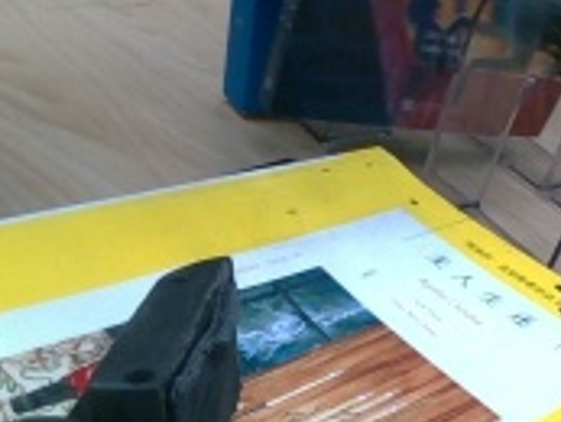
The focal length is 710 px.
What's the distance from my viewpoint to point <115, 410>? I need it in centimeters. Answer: About 6.8 centimeters from the camera.
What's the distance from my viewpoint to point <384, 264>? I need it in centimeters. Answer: About 22.3 centimeters from the camera.
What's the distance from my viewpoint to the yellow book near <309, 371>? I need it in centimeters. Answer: About 18.1 centimeters from the camera.
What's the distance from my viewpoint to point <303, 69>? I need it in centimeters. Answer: About 33.9 centimeters from the camera.
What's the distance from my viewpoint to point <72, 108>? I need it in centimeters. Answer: About 38.9 centimeters from the camera.
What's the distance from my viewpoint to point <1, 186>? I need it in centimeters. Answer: About 32.5 centimeters from the camera.
